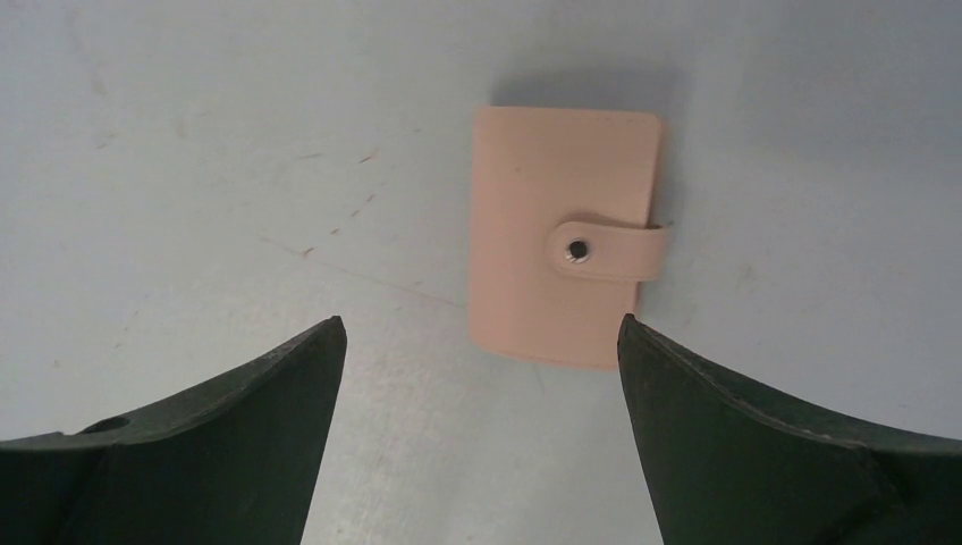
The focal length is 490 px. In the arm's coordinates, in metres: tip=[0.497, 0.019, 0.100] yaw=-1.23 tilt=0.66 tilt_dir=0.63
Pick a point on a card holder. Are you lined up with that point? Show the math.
Card holder: pixel (566, 244)
Spot straight below the gripper: (513, 273)
Error right in the picture ≈ 0.022 m
Error up in the picture ≈ 0.014 m
Picture right, in the arm's axes = (cos(yaw), sin(yaw)) = (cos(-1.23), sin(-1.23)) = (0.334, -0.942)
Picture up, in the arm's axes = (-sin(yaw), cos(yaw)) = (0.942, 0.334)
Move = error right * picture right + error up * picture up = 0.022 * (0.334, -0.942) + 0.014 * (0.942, 0.334) = (0.021, -0.016) m
Goal = tip + move = (0.497, 0.019) + (0.021, -0.016) = (0.518, 0.003) m
Length of the move = sqrt(0.021^2 + (-0.016)^2) = 0.026 m
Lined up (within 0.02 m)? 0.026 >= 0.02, so no
